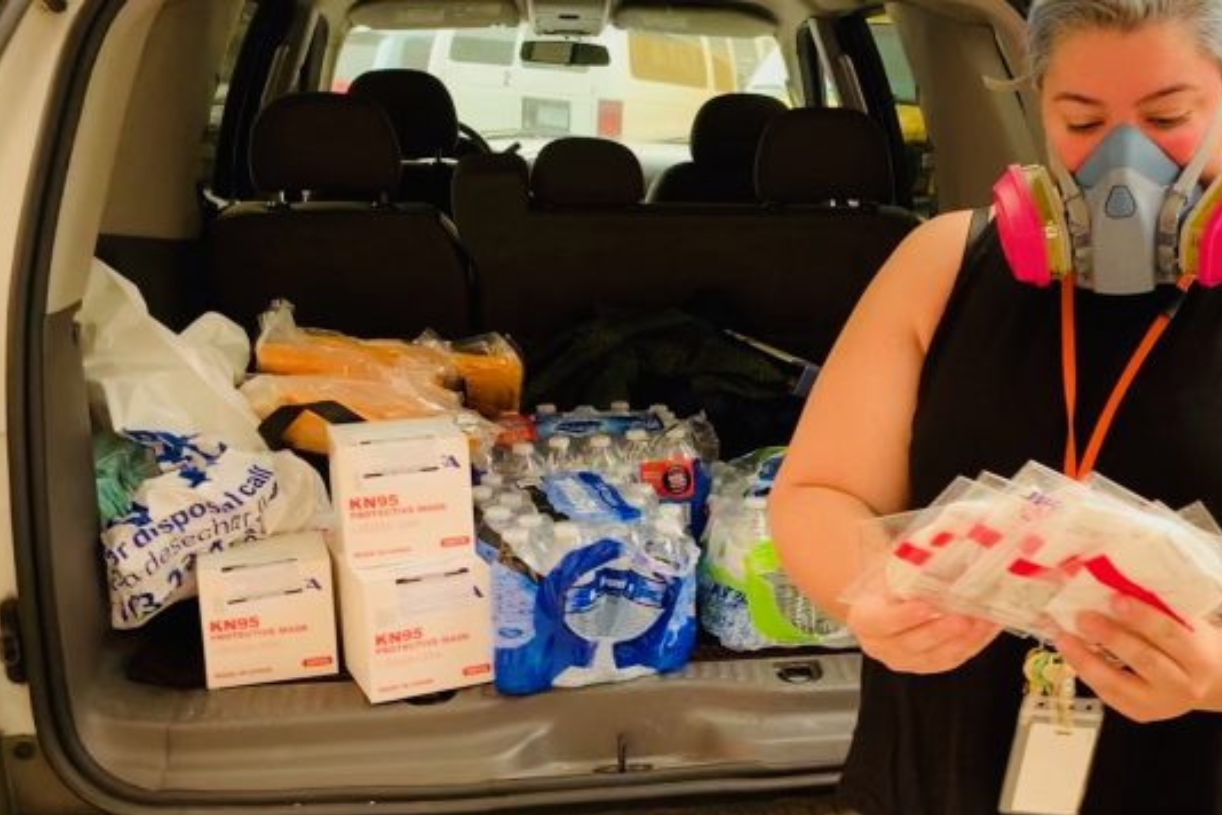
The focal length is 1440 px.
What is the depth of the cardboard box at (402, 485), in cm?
225.8
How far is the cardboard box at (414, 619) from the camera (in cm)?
228.1
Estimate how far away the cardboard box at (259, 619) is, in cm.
231.1
